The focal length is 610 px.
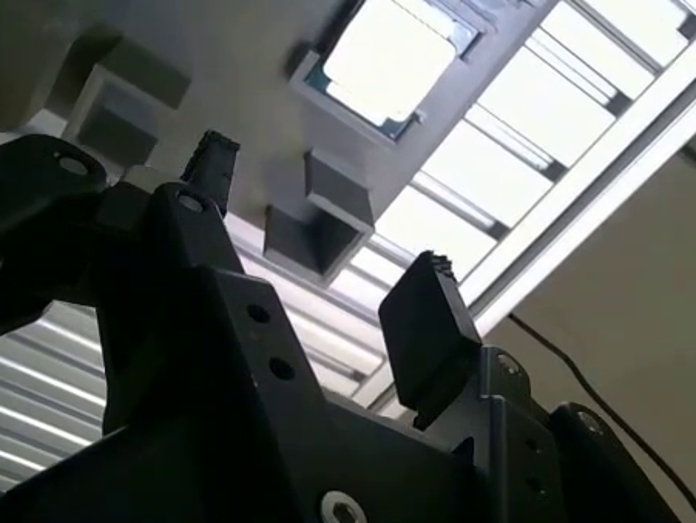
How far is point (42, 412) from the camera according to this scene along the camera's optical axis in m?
0.361

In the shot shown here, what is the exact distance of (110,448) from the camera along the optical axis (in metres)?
0.067

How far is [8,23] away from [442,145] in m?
0.207

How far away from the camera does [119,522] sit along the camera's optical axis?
59 mm

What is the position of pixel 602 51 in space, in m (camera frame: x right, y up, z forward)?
(0.109, 0.091, 0.268)

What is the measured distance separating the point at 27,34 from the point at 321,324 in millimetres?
246

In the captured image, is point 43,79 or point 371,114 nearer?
point 43,79

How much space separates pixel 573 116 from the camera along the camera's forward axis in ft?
0.927

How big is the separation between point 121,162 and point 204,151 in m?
0.120

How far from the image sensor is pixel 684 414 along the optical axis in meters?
1.585

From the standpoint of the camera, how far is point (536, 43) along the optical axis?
0.864ft

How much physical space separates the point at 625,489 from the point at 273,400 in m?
0.062

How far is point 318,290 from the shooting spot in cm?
32.6

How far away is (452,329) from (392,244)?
0.184m

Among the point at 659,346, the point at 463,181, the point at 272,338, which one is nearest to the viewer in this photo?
the point at 272,338

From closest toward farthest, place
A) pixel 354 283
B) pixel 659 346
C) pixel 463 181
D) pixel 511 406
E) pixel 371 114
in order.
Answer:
pixel 511 406
pixel 371 114
pixel 463 181
pixel 354 283
pixel 659 346

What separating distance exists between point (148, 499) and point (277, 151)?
223mm

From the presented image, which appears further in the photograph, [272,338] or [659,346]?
[659,346]

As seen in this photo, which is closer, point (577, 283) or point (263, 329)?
point (263, 329)

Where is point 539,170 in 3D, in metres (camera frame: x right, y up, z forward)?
(0.091, 0.044, 0.298)

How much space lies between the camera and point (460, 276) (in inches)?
12.88

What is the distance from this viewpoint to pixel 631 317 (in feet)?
4.571

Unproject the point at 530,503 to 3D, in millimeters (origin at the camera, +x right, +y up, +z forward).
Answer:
(24, -32, 83)
